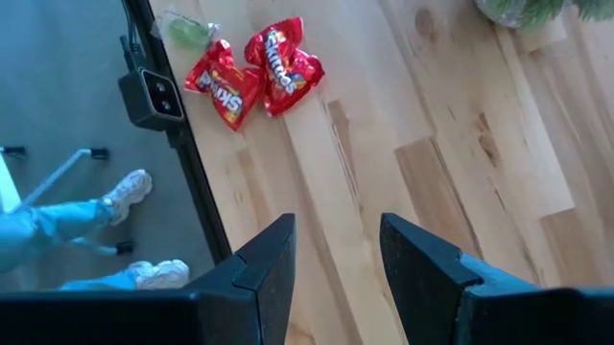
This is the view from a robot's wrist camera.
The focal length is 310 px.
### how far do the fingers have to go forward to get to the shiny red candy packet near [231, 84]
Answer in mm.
203 millimeters forward.

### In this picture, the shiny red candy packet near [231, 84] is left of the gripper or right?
I'd say left.

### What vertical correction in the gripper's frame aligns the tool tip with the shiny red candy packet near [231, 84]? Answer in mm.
It's 31 millimeters up in the gripper's frame.

